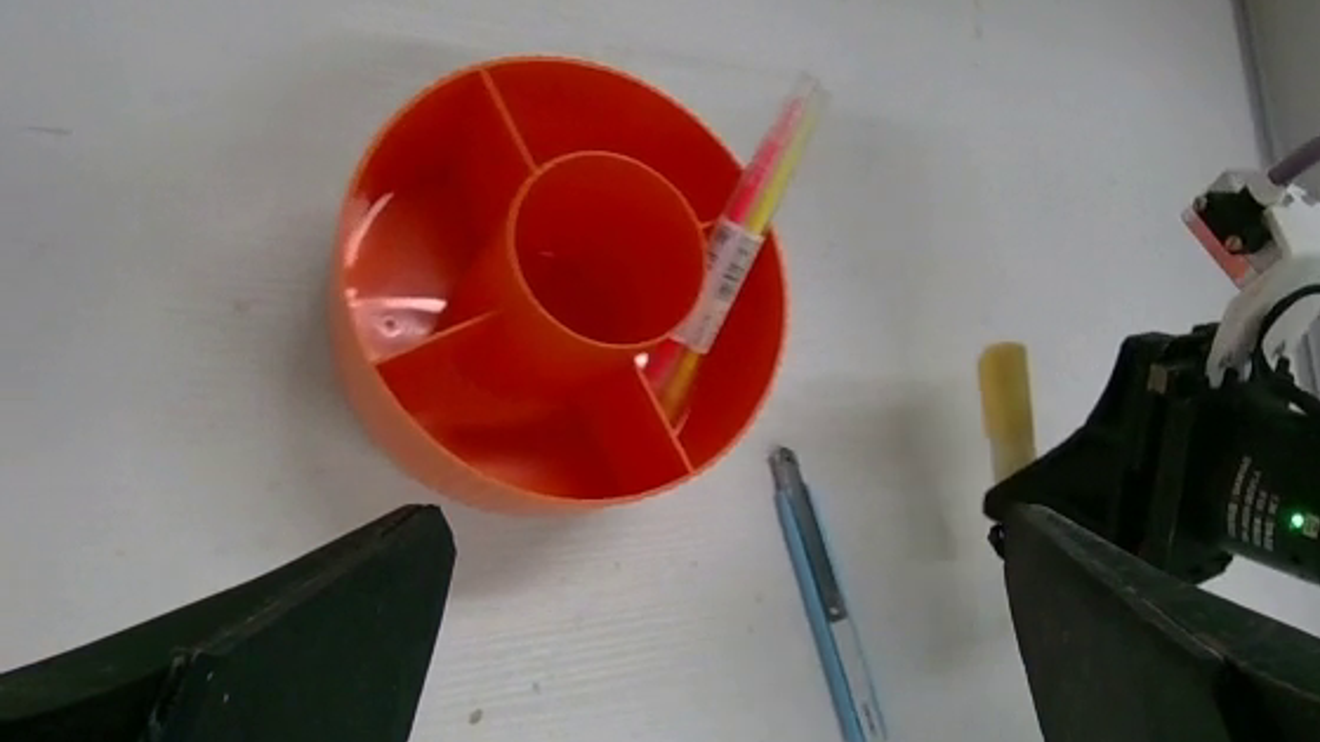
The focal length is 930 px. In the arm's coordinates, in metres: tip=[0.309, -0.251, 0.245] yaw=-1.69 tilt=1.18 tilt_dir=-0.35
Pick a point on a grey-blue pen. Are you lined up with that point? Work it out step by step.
Grey-blue pen: at (840, 651)
Going straight down, the gripper lands at: (457, 591)
Gap right in the picture ≈ 0.167 m
Gap up in the picture ≈ -0.025 m
Picture right, in the arm's axes = (cos(yaw), sin(yaw)) = (cos(-1.69), sin(-1.69)) = (-0.119, -0.993)
Picture up, in the arm's axes = (-sin(yaw), cos(yaw)) = (0.993, -0.119)
Move = gap right × picture right + gap up × picture up = 0.167 × (-0.119, -0.993) + (-0.025) × (0.993, -0.119) = (-0.045, -0.163) m
Goal = tip + move = (0.309, -0.251) + (-0.045, -0.163) = (0.264, -0.414) m
Distance to move = √((-0.045)² + (-0.163)²) = 0.169 m
Lined up (within 0.02 m)? 0.169 ≥ 0.02, so no
